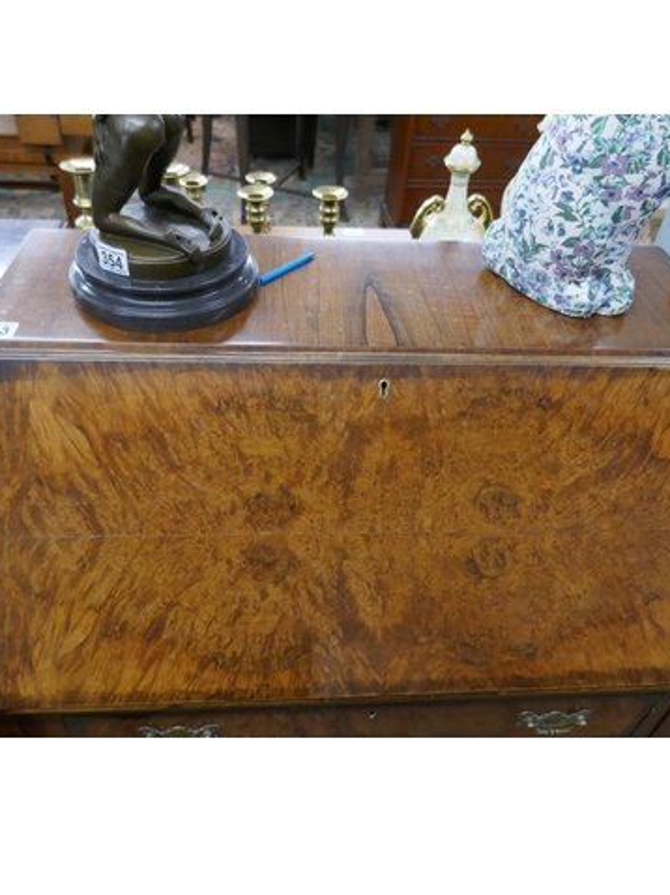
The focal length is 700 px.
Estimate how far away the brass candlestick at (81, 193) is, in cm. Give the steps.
Edge pixels: (76, 157), (76, 227)
True size across the view ≈ 14.2 cm
Size in the image = 227 − 157 = 70 px
Depth = focal length × true size / size in the image = 700 × 14.2 / 70 = 142.0 cm
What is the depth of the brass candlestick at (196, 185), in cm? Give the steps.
Edge pixels: (196, 172), (196, 202)
True size across the view ≈ 6.4 cm
Size in the image = 202 − 172 = 30 px
Depth = focal length × true size / size in the image = 700 × 6.4 / 30 = 149.3 cm
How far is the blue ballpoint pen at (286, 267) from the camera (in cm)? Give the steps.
Edge pixels: (257, 283), (314, 255)
True size across the view ≈ 9.7 cm
Size in the image = √((314 − 257)² + (283 − 255)²) = 64 px
Depth = focal length × true size / size in the image = 700 × 9.7 / 64 = 106.1 cm
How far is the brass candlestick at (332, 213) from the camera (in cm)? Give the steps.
Edge pixels: (330, 184), (330, 235)
True size across the view ≈ 10.7 cm
Size in the image = 235 − 184 = 51 px
Depth = focal length × true size / size in the image = 700 × 10.7 / 51 = 146.9 cm
